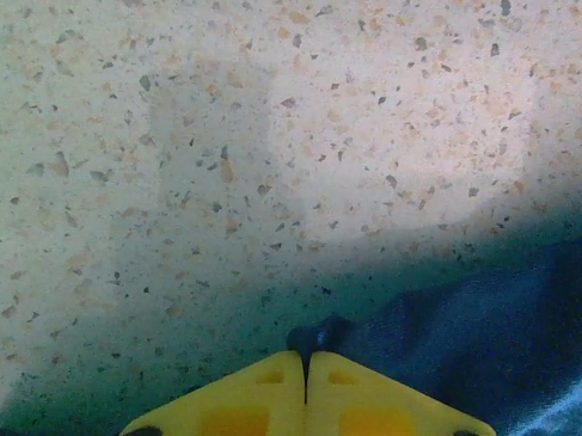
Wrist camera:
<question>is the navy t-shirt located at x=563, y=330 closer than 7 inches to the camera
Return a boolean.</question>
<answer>true</answer>
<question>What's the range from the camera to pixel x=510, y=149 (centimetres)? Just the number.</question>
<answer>13.4</answer>
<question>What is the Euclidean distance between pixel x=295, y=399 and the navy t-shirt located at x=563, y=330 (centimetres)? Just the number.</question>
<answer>9.9</answer>
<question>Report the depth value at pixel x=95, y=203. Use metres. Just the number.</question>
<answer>0.118</answer>
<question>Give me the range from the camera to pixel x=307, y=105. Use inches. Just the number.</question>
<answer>4.8</answer>
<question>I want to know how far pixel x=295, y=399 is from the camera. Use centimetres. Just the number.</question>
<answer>7.1</answer>
